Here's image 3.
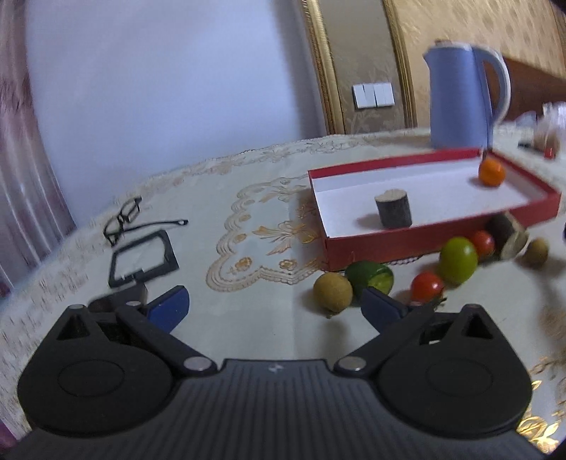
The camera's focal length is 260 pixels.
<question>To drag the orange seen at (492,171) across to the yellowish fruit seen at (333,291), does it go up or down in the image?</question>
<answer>down</answer>
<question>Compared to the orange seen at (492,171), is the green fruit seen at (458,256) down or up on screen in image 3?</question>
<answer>down</answer>
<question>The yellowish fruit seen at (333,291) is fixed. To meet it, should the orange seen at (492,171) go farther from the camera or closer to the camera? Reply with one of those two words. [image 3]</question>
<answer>closer</answer>
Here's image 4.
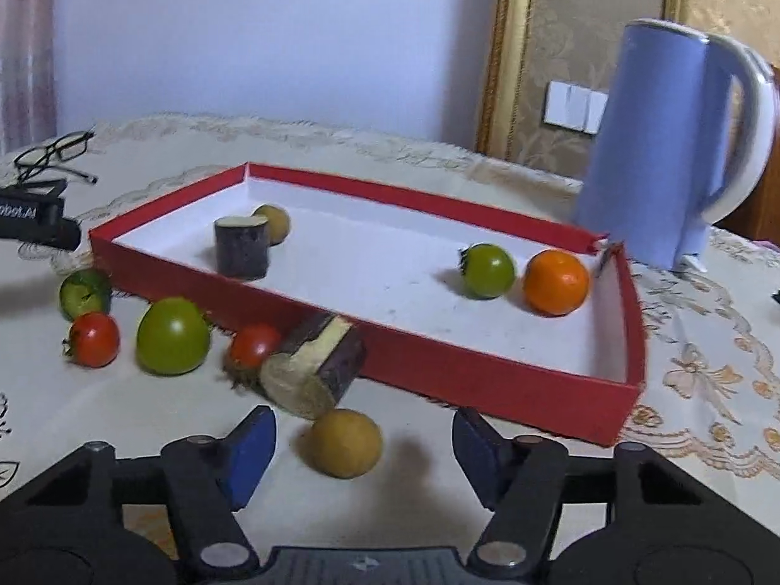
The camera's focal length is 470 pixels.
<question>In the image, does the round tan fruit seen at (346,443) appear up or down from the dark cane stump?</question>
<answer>down</answer>
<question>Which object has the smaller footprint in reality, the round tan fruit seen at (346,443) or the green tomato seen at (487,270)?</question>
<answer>the round tan fruit</answer>
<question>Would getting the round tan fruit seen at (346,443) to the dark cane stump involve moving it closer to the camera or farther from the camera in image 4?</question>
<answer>farther</answer>
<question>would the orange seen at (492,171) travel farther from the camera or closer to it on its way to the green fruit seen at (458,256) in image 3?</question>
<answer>closer</answer>
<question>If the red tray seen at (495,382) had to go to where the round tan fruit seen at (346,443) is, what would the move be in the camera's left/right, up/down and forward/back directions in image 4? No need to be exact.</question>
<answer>left by 6 centimeters / down by 2 centimeters / back by 3 centimeters</answer>
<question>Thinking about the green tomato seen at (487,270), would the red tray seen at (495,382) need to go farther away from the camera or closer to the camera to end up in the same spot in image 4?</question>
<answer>farther</answer>
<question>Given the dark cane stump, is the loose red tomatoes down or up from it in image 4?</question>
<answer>down</answer>
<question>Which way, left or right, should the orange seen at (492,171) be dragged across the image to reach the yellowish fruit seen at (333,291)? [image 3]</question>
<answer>left</answer>
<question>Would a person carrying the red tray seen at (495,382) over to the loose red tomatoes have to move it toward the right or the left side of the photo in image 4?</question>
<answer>left</answer>
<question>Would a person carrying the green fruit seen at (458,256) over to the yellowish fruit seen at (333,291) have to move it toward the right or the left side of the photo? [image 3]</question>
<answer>left</answer>
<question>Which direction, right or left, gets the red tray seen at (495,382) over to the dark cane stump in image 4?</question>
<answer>left</answer>
